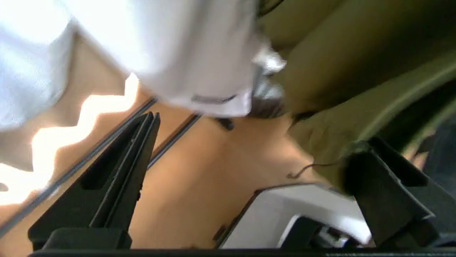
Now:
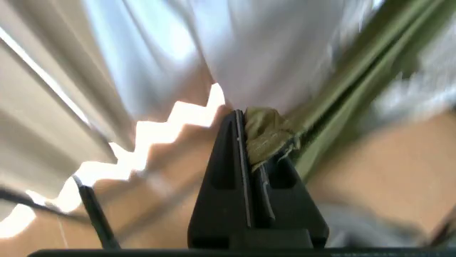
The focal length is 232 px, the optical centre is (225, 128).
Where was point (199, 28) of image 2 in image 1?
out of view
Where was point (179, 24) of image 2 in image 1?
out of view
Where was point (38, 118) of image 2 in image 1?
out of view
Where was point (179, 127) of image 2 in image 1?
[96, 118]
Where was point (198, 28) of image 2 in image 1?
out of view
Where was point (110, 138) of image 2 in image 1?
out of view
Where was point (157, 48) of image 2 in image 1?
out of view
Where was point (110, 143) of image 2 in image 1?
out of view
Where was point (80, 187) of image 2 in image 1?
out of view
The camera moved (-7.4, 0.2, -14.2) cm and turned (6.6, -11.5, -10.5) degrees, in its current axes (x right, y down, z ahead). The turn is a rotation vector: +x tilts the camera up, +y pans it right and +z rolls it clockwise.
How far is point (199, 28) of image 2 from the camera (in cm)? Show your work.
In image 1: out of view, so can't triangulate
Depth ≈ 47.1 cm
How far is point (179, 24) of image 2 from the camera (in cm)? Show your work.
In image 1: out of view, so can't triangulate
Depth ≈ 50.3 cm
